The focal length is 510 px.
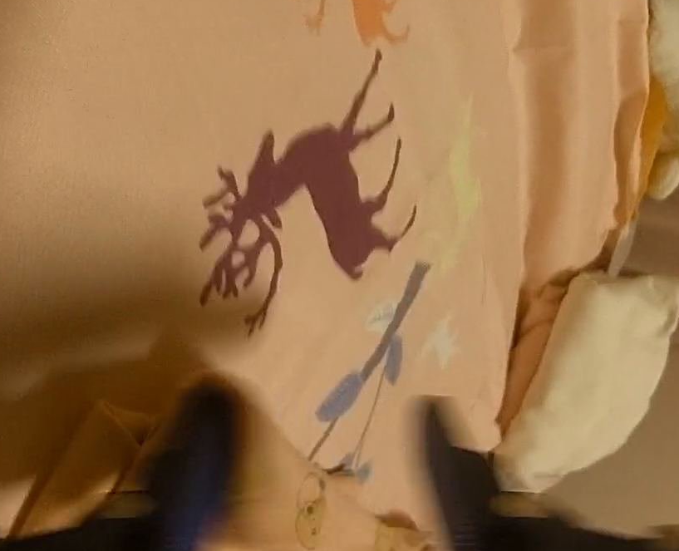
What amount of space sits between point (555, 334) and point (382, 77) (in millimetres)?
383

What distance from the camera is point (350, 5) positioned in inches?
5.96

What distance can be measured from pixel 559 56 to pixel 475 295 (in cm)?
19.2

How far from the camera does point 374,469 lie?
0.806ft

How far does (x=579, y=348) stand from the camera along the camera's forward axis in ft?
1.54

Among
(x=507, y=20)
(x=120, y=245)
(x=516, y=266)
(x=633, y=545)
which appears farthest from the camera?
(x=516, y=266)

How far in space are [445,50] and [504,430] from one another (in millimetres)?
438

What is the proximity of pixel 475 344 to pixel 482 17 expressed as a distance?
0.23 metres

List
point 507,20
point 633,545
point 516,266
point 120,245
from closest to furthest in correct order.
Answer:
point 633,545, point 120,245, point 507,20, point 516,266

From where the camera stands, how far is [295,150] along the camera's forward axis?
14.3 cm

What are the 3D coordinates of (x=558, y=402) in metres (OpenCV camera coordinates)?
(0.231, 0.134, 0.495)

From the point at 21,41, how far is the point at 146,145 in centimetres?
3.6

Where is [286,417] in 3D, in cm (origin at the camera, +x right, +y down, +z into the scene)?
(-1.8, 4.7, 16.6)

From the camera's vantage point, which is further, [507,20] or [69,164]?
[507,20]

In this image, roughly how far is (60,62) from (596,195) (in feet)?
1.56

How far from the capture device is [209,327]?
0.415 feet

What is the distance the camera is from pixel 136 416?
0.356 ft

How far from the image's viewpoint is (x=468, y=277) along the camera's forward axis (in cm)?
31.7

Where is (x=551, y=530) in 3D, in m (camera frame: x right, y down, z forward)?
(0.036, 0.043, 0.074)

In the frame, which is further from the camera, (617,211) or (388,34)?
(617,211)

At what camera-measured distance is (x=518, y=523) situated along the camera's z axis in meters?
0.08

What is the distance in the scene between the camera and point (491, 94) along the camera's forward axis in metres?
0.30

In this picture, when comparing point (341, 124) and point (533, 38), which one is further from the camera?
point (533, 38)
